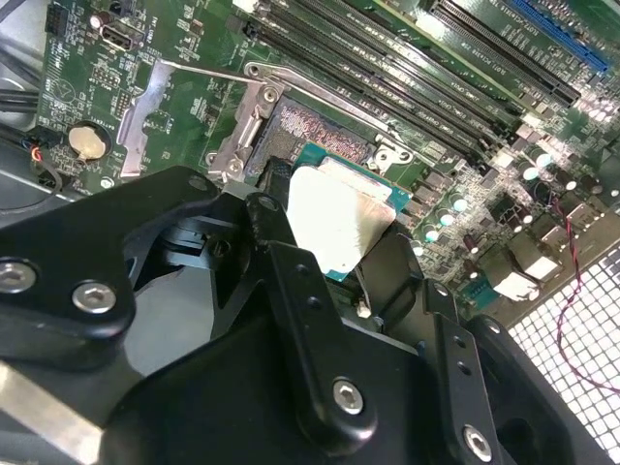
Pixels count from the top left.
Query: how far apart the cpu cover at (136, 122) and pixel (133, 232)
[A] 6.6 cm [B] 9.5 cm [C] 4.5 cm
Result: [B] 9.5 cm
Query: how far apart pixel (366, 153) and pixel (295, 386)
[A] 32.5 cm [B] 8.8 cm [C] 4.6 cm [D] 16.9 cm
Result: [D] 16.9 cm
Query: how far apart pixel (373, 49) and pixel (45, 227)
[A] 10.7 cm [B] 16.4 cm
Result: [B] 16.4 cm
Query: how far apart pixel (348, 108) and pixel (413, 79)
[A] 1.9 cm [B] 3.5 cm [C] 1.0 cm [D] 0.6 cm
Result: [B] 3.5 cm
